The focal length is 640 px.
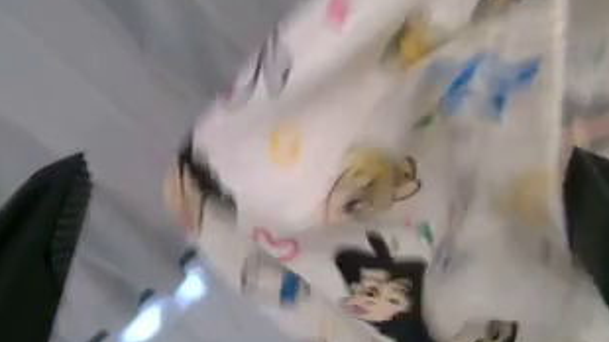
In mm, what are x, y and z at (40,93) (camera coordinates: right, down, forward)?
(-481, -141, 1145)

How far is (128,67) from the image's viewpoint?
1.211m

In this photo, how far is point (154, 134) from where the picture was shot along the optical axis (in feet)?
4.314

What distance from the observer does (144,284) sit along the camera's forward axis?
142.1 centimetres

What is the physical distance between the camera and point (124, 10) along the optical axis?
115.2 cm

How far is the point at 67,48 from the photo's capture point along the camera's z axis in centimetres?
113.3

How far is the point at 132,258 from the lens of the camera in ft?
4.532

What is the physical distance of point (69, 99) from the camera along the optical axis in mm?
1181

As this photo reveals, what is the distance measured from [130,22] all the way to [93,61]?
10.0 centimetres

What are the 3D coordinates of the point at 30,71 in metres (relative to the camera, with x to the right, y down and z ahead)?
(-0.486, -0.176, 1.116)

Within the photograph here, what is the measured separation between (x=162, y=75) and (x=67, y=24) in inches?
8.16

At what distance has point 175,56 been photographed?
48.81 inches

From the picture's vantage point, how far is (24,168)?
1180 mm

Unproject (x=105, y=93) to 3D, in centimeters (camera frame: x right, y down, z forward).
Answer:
(-38.3, -14.9, 121.6)
